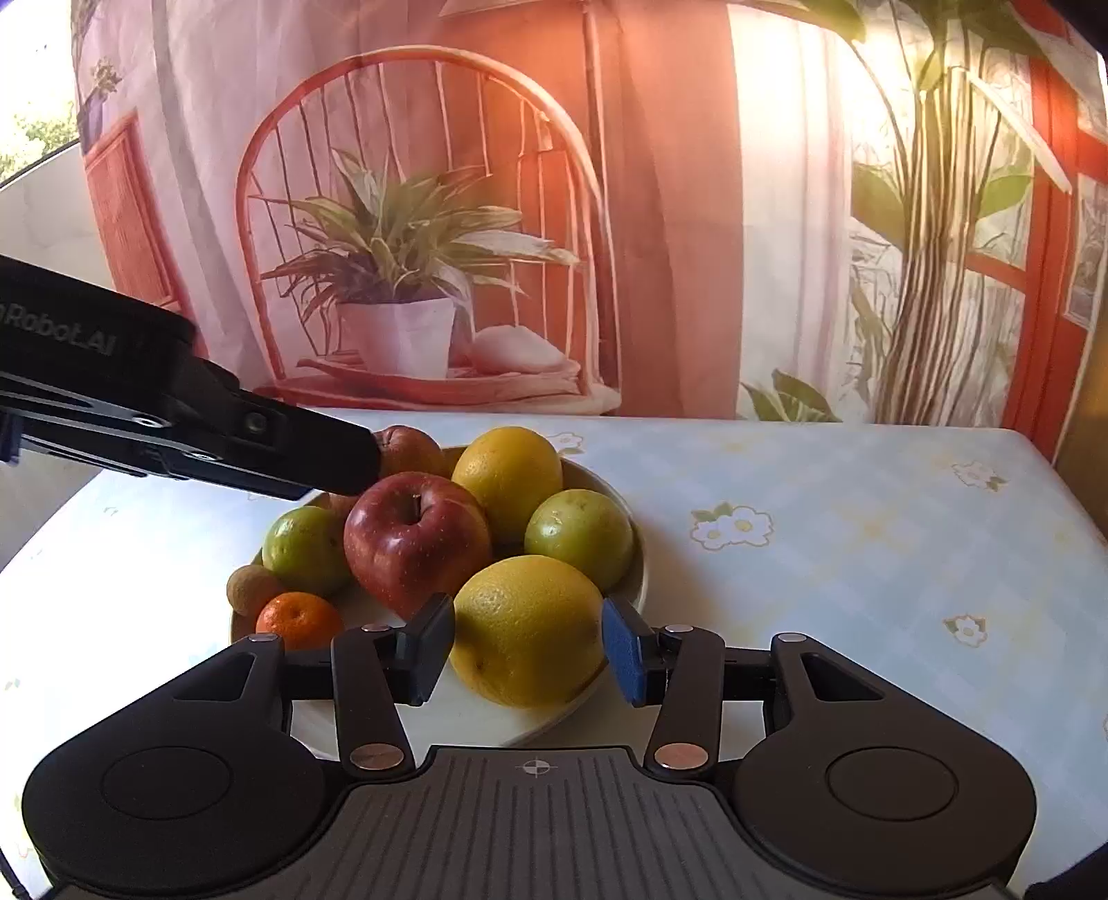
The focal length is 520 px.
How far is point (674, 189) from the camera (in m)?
0.349
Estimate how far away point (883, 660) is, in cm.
17.5
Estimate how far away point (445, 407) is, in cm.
52.3
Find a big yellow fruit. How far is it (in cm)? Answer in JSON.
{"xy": [528, 645], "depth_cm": 13.7}
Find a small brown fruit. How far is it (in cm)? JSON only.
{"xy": [251, 586], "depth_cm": 20.9}
